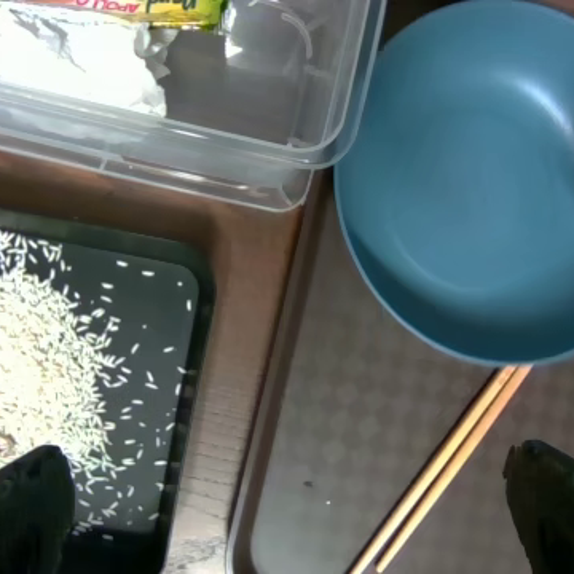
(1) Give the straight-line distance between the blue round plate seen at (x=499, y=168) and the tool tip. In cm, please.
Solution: 29.6 cm
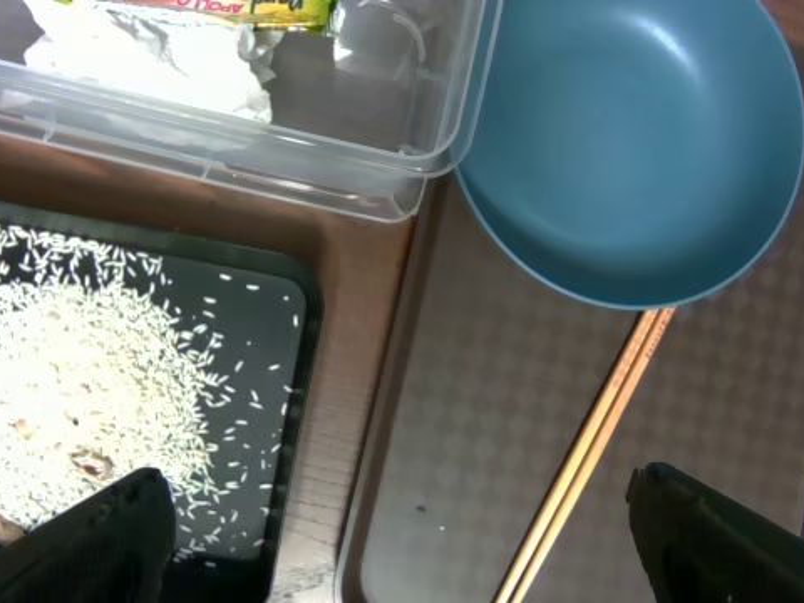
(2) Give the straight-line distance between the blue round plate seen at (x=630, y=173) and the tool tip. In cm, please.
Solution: 30.1 cm
